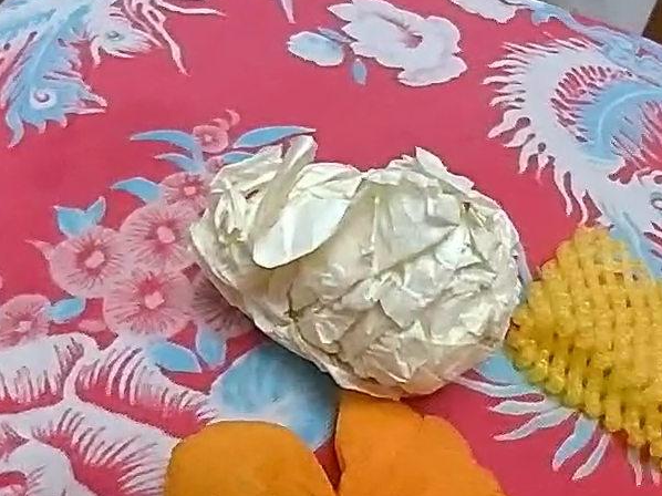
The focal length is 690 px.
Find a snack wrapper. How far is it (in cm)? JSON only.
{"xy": [390, 276], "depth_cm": 12.3}
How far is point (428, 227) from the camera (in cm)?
11.9
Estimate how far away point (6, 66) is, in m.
0.223
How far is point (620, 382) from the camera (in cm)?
15.1
